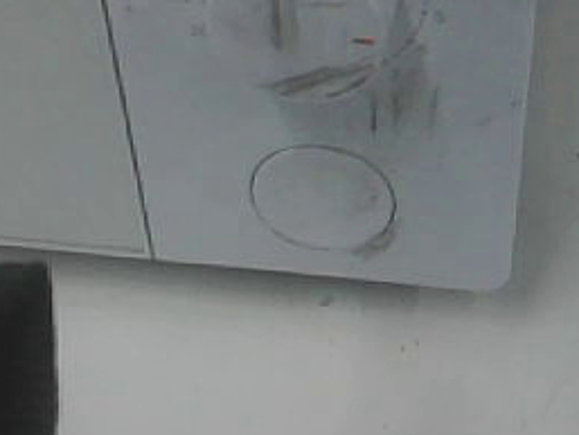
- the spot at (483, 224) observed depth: 27.3 cm.
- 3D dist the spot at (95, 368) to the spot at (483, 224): 10.7 cm.
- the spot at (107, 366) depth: 30.4 cm.
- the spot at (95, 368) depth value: 30.4 cm.
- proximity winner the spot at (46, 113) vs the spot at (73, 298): The spot at (46, 113).
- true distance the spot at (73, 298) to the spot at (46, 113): 6.5 cm.
